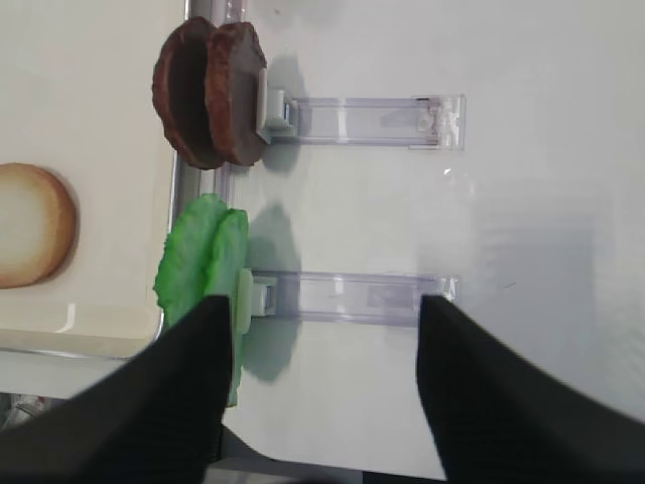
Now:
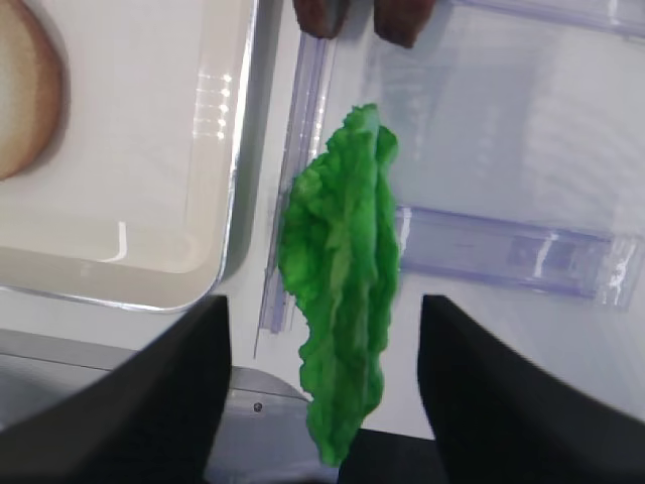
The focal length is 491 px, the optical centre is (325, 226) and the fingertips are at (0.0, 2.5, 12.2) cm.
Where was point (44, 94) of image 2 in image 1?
[62, 226]
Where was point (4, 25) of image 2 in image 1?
[43, 190]
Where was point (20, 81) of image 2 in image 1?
[48, 220]
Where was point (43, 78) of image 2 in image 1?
[62, 217]
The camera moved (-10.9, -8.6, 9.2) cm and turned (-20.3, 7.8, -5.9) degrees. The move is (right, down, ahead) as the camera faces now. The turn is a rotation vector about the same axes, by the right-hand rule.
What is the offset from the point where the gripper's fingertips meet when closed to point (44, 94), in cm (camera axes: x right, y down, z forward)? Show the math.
Same point in image 1: (62, 226)
Lens distortion: small
With the camera's turn undone = (62, 226) rotated by (20.3, -7.8, 5.9) degrees = (-47, -2)
Disparity in y = -2 - 94 = -96 px
Pixels from centre = -2 - 226 = -228 px
Depth = (focal length × move down - pixels from centre × move ahead) / disparity = (491 × (-8.6) - (-228) × 9.2) / (-96) = (-4222.6 - (-2097.6)) / (-96) = -2125 / (-96) = 22.1 cm
Right of the camera ≈ -12.5 cm
Down from the camera ≈ -5.9 cm
Offset = (right, down, depth) - fingertips = (-12.5, -5.9, 22.1) - (0.0, 2.5, 12.2) = (-12.5, -8.4, 9.9) cm
Between the fingers? no
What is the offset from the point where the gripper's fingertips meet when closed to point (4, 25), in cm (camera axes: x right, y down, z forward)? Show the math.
Same point in image 1: (43, 190)
Lens distortion: small
With the camera's turn undone = (43, 190) rotated by (20.3, -7.8, 5.9) degrees = (-78, -53)
Disparity in x = -78 - 4 = -82 px
Pixels from centre = -78 - 325 = -403 px
Depth = (focal length × move right - pixels from centre × move ahead) / disparity = (491 × (-10.9) - (-403) × 9.2) / (-82) = (-5351.9 - (-3707.6)) / (-82) = -1644.3 / (-82) = 20.1 cm
Right of the camera = (x - centre x) × depth / focal length = (4 - 325) × 20.1 / 491 = -13.1 cm
Down from the camera = (y - centre y) × depth / focal length = (25 - 226) × 20.1 / 491 = -8.2 cm
Offset = (right, down, depth) - fingertips = (-13.1, -8.2, 20.1) - (0.0, 2.5, 12.2) = (-13.1, -10.7, 7.9) cm
Between the fingers? no
